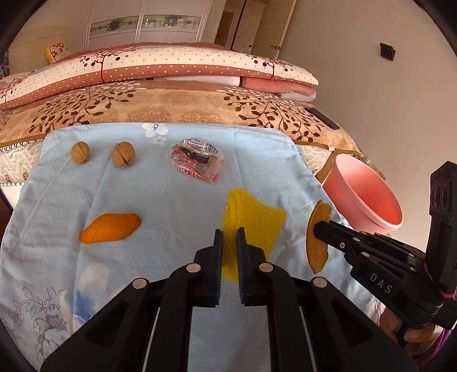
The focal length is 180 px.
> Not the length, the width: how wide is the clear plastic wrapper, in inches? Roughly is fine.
3 inches
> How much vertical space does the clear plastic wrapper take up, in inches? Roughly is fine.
1 inch
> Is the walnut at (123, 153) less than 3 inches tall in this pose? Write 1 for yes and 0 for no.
1
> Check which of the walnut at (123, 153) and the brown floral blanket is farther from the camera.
the brown floral blanket
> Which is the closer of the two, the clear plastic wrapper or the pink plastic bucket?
the clear plastic wrapper
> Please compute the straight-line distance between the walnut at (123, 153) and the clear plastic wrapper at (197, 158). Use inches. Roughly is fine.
4 inches
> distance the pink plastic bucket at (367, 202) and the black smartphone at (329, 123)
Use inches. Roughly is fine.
14 inches
